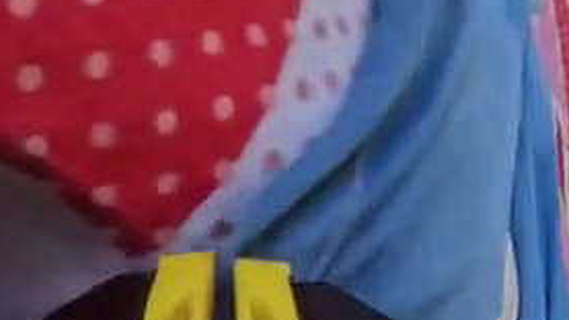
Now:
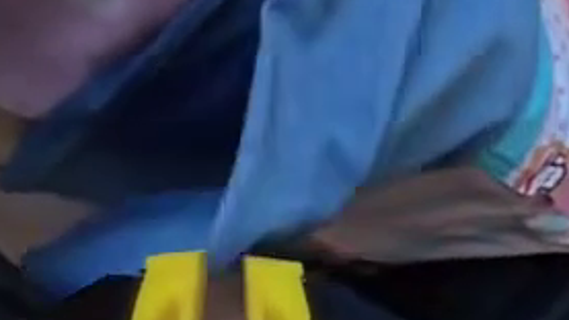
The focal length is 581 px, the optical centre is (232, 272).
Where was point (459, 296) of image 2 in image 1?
out of view
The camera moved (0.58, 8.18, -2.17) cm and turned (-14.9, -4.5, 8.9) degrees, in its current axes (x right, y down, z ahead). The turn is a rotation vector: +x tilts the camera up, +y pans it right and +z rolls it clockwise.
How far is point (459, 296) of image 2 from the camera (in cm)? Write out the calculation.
Same point in image 1: out of view, so can't triangulate
Depth: about 57.9 cm
